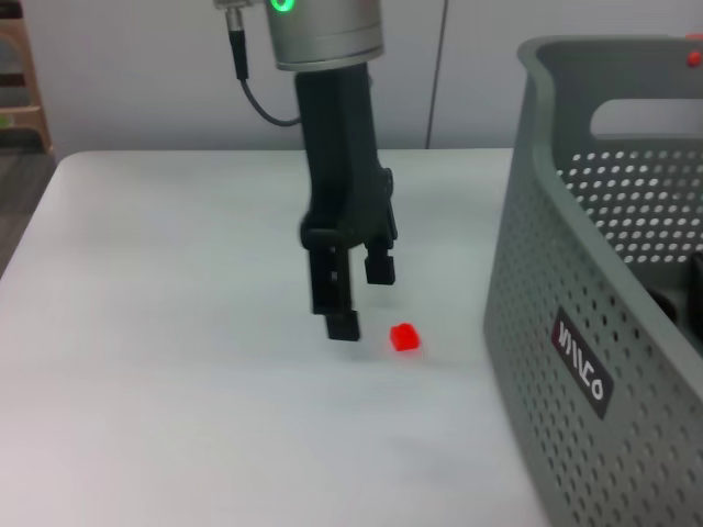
Query: Need depth of the surface at [413, 449] from the camera.
A) 191mm
B) 378mm
Result: B
Query: I want to know how far the surface at [194, 508] is from the camera.
A) 343mm
B) 988mm
C) 694mm
D) 488mm
Result: A
Query: how far away is the surface at [140, 501] from the camera in this shot
A) 119mm
B) 345mm
C) 203mm
Result: B
Query: Give me the range from the camera to the surface at [656, 295].
A) 922mm
B) 464mm
C) 1834mm
D) 233mm
Result: B
Query: What's the distance to the surface at [114, 102] from the camera position?
A) 671mm
B) 1003mm
C) 449mm
Result: A
Query: Checking: how far is the surface at [20, 129] from my camera right now?
A) 2227mm
B) 945mm
C) 1450mm
D) 615mm
Result: A
